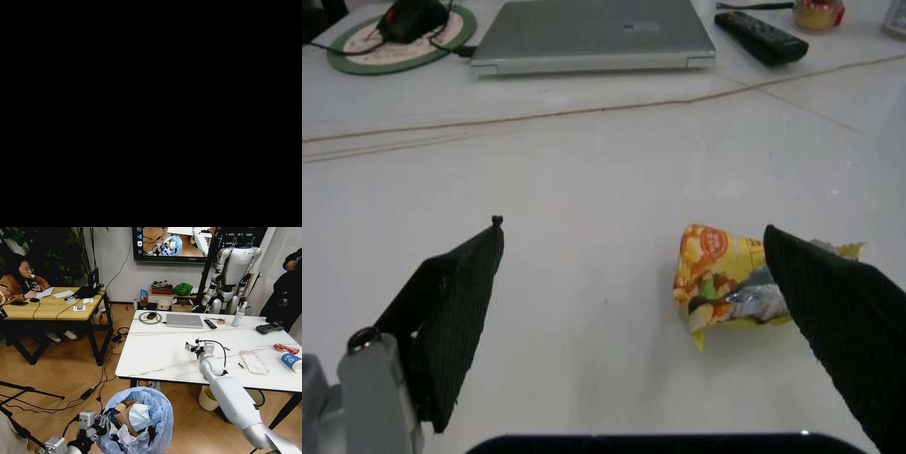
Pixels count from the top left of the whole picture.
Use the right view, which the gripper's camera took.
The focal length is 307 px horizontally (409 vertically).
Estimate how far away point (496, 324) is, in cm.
20.8
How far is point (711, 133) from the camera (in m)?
0.319
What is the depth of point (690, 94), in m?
0.363
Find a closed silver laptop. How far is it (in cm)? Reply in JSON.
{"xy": [596, 34], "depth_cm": 42.0}
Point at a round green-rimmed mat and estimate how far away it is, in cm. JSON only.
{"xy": [379, 57], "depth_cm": 44.6}
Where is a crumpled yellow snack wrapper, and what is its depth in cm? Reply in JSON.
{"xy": [722, 278], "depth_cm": 18.3}
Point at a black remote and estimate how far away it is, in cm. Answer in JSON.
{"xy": [765, 36], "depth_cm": 39.4}
